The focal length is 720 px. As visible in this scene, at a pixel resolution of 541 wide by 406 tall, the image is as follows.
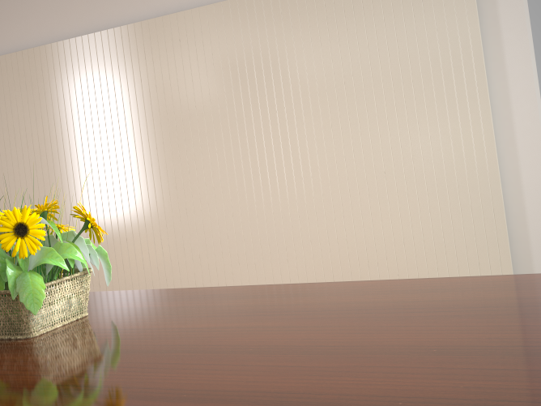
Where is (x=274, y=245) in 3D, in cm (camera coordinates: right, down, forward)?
(2, 24, 409)

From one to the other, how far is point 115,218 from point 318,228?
1.35 m

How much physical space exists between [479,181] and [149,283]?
2055mm

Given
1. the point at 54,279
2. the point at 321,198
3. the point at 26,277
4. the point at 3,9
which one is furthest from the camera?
the point at 3,9

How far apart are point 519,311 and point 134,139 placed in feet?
11.9

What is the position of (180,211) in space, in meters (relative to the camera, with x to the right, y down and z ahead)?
(-0.55, 0.05, 4.31)

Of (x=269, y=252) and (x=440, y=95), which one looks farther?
(x=269, y=252)

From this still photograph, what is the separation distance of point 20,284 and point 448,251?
288 cm

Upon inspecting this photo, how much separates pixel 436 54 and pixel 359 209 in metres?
0.89

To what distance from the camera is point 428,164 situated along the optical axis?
3.71m

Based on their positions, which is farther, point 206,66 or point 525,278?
point 206,66

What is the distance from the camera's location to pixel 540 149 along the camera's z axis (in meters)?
3.56

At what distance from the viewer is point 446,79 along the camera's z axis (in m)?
3.62

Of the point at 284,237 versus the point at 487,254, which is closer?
the point at 487,254

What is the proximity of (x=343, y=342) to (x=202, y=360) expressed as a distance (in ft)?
0.60

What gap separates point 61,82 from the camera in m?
4.56

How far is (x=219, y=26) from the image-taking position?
4.08 metres

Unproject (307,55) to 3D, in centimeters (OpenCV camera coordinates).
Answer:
(20, -81, 389)

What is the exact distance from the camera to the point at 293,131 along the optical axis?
3.97 metres

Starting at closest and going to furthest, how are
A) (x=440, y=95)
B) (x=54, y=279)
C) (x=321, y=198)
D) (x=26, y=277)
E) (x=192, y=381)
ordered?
1. (x=192, y=381)
2. (x=26, y=277)
3. (x=54, y=279)
4. (x=440, y=95)
5. (x=321, y=198)

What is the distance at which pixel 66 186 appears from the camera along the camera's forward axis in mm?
4632

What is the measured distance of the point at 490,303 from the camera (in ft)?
3.50

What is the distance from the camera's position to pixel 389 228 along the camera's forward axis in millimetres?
3821
